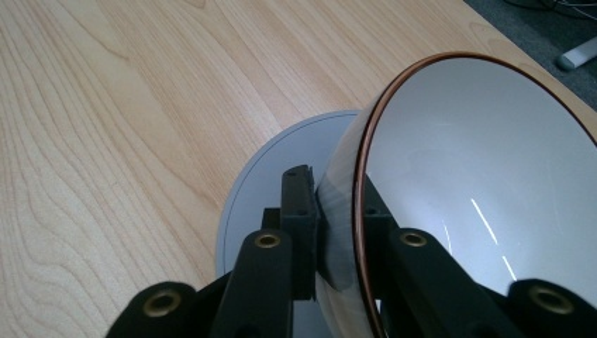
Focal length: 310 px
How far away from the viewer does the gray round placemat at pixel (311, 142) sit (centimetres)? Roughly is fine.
17 centimetres
